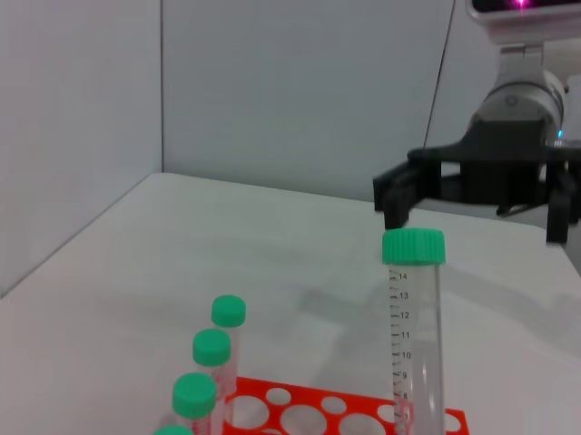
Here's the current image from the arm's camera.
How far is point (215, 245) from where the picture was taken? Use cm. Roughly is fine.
64
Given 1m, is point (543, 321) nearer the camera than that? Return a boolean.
True
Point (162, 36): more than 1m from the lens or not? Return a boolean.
False
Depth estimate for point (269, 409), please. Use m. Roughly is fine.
0.35
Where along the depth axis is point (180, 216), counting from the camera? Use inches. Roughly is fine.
28
